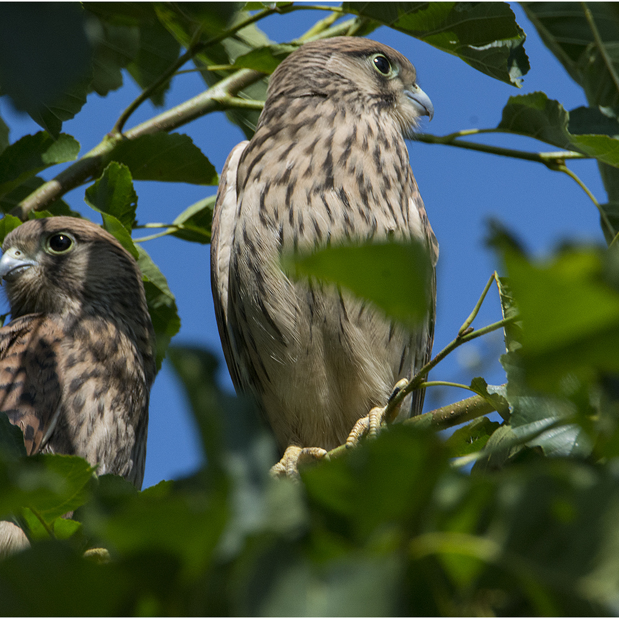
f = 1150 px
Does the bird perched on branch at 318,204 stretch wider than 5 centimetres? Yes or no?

Yes

